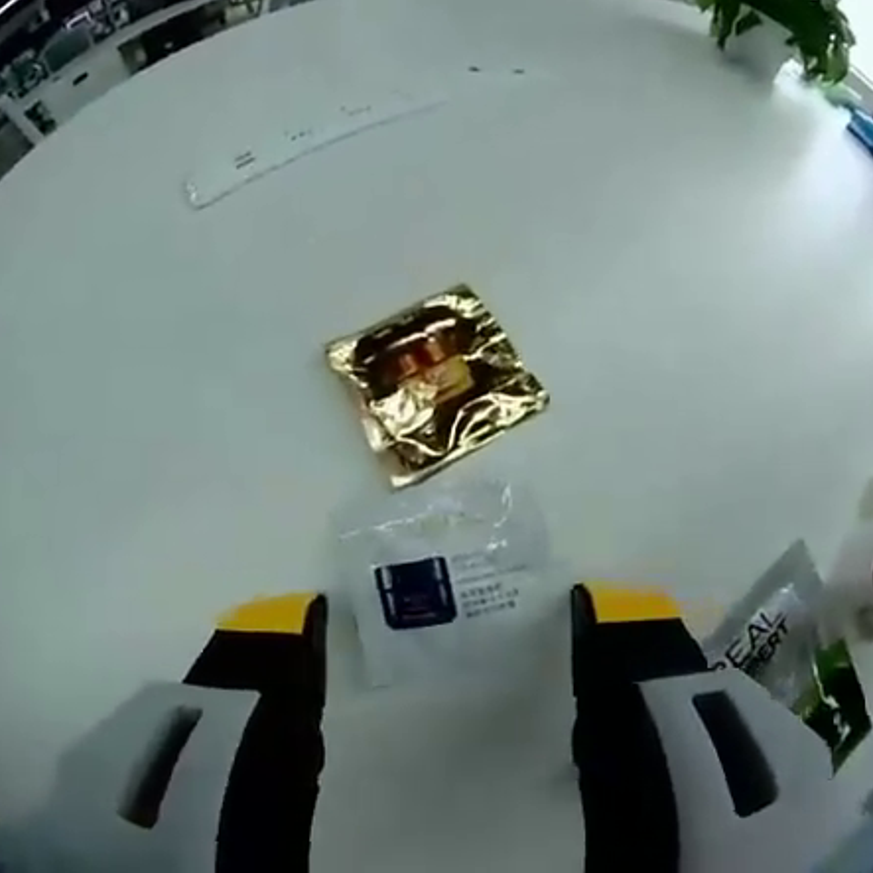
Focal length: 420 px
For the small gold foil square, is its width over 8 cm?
no
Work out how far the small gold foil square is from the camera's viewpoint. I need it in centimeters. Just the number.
15.1
